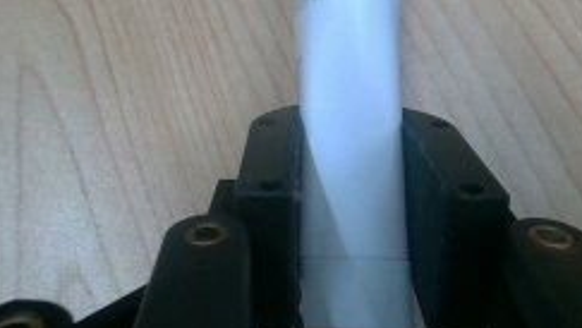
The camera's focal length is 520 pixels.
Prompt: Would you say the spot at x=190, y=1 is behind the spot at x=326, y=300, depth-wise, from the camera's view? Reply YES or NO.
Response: YES

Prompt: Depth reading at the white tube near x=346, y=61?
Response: ~95 mm

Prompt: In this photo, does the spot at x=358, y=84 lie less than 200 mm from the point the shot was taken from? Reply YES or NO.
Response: YES

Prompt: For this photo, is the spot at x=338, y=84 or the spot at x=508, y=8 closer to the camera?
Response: The spot at x=338, y=84

